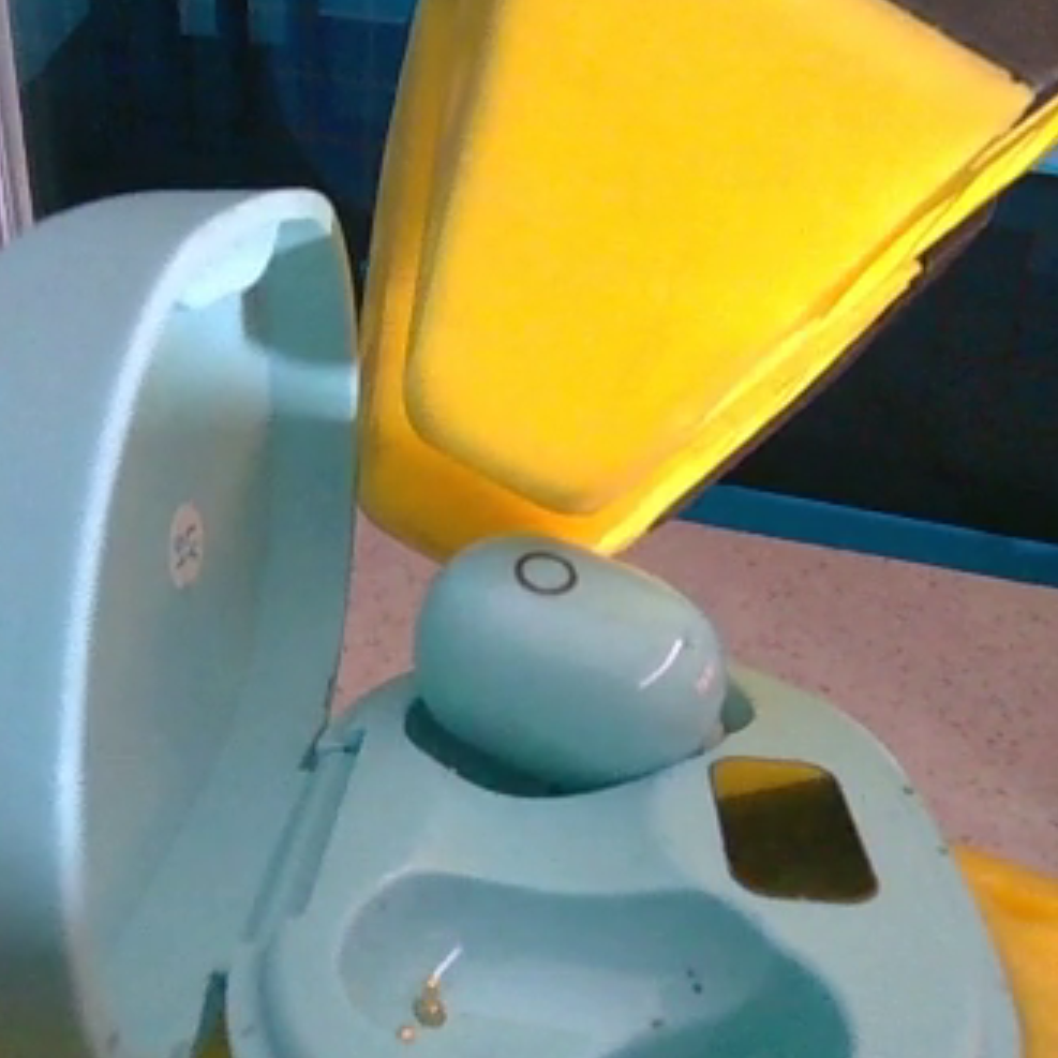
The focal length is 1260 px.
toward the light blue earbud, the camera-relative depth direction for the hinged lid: farther
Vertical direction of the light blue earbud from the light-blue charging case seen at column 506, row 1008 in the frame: up
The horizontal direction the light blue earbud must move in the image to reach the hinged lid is left.
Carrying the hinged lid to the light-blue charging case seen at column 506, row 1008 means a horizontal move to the right in the frame.
